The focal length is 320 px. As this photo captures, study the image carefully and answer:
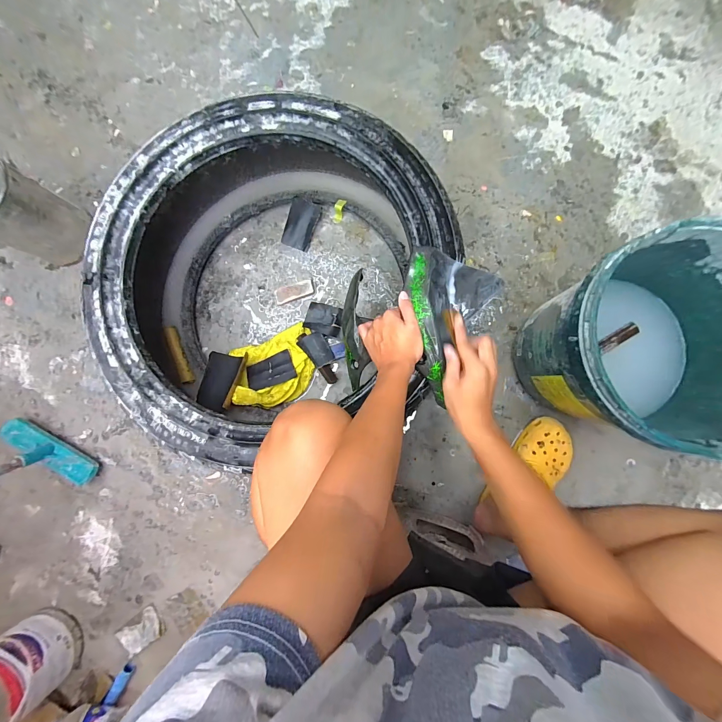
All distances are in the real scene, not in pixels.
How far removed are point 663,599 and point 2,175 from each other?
1.249 meters

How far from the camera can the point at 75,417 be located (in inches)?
31.43

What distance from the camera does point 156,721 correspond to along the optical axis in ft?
0.475

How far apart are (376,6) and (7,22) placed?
108.5 cm

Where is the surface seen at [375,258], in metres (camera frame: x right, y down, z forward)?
(0.036, -0.250, 0.782)

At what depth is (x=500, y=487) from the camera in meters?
0.371

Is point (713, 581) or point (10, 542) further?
point (10, 542)

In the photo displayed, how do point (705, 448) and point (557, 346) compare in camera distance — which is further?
point (557, 346)

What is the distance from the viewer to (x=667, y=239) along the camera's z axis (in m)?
0.464

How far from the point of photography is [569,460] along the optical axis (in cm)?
67.7

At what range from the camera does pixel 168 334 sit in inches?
30.18

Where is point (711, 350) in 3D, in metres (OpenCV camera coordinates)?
(0.602, -0.019, 0.554)

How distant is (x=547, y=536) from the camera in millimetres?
327

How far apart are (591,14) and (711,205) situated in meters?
0.561

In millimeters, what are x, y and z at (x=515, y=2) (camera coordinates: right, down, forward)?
(392, -908, 817)

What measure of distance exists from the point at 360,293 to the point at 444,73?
23.89 inches

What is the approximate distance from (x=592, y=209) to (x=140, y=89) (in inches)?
47.81

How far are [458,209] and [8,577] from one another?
1.438 metres

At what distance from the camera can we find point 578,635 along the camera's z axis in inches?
9.76

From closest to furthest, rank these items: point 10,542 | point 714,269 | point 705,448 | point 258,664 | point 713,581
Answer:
1. point 258,664
2. point 713,581
3. point 705,448
4. point 714,269
5. point 10,542

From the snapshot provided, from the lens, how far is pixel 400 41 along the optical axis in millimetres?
833

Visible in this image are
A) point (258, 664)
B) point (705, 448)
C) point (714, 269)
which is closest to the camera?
point (258, 664)
